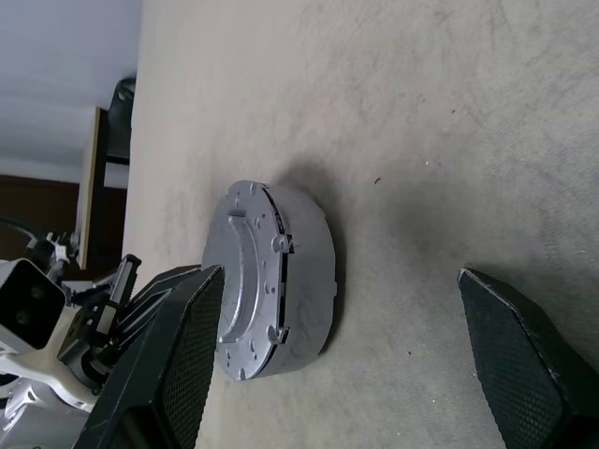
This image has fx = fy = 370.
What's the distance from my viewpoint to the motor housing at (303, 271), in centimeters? approximately 13.1 cm
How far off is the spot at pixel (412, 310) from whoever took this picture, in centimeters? approximately 11.3 cm
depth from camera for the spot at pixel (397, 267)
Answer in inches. approximately 4.7 in
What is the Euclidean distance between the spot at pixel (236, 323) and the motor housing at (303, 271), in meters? approximately 0.035 m
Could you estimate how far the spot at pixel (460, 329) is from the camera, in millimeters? approximately 99 mm
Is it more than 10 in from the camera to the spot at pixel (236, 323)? no
